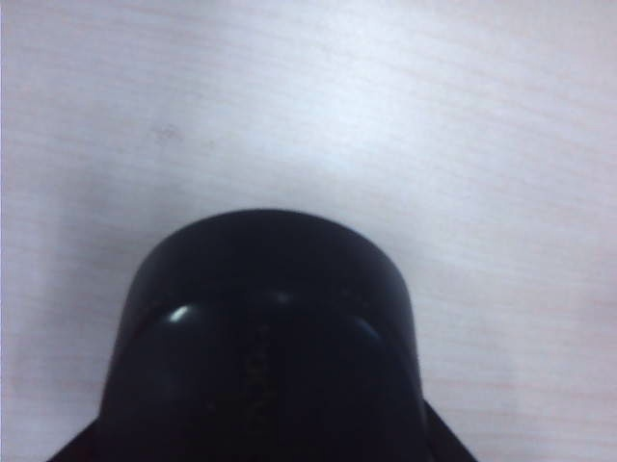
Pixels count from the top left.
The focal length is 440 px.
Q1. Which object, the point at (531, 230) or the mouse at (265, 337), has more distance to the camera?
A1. The point at (531, 230).

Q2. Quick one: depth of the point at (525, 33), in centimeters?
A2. 9.2 cm.

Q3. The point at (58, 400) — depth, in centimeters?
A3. 10.4 cm.

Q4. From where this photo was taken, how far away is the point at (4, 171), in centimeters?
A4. 9.7 cm.

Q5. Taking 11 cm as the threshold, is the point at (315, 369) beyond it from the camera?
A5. No.

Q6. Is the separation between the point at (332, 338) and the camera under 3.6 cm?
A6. No.

